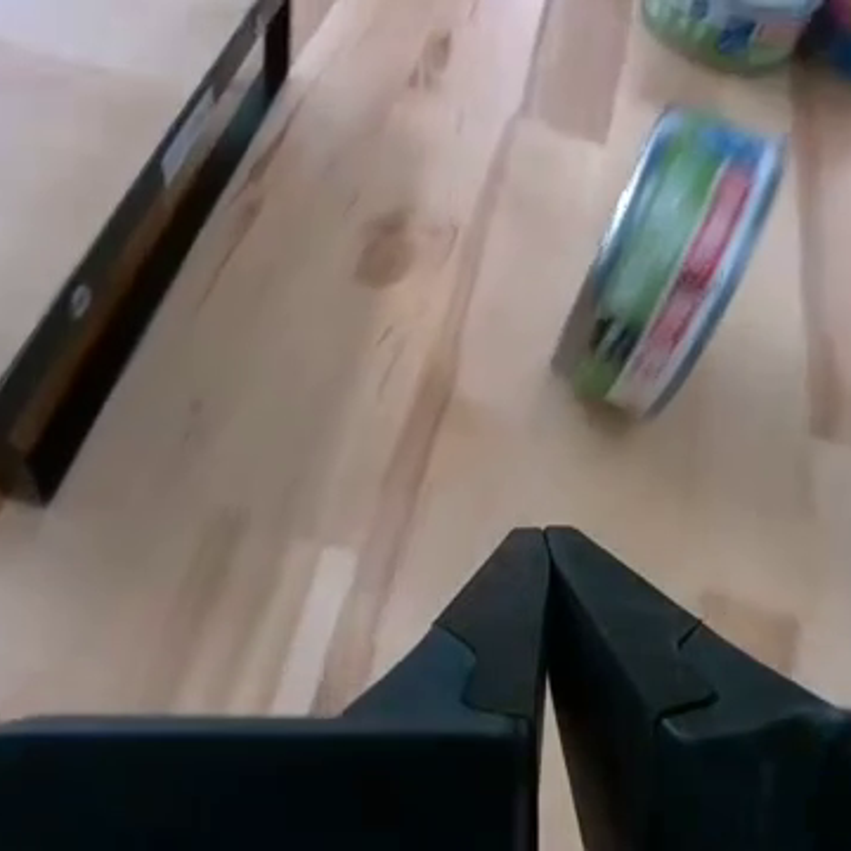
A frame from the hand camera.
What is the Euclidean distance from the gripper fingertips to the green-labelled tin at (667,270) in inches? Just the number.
4.3
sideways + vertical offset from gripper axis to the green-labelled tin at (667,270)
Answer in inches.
right by 1.4, up by 1.1
